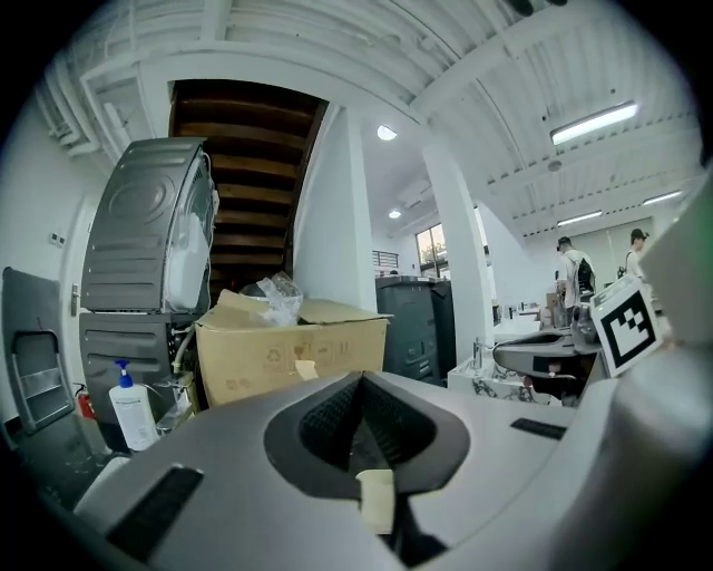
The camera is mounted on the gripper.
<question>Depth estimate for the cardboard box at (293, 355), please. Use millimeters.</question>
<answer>The camera is 376 mm from the cardboard box at (293, 355).</answer>
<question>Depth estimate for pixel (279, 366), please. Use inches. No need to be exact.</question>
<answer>About 14 in from the camera.</answer>
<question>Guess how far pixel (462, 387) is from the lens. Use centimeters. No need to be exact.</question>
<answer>Somewhere near 61 cm.</answer>
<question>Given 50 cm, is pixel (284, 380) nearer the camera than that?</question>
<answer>Yes.</answer>
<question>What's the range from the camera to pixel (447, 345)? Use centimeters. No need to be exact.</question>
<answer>About 124 cm from the camera.</answer>
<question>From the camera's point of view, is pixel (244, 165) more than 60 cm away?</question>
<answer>Yes.</answer>
